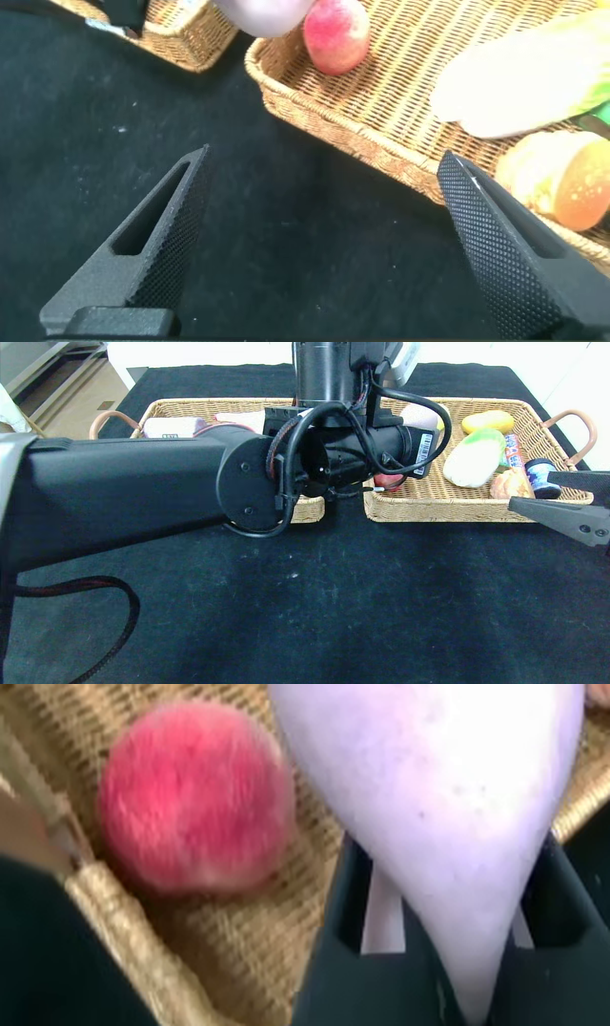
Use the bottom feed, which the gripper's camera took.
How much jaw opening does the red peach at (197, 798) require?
6.2 cm or so.
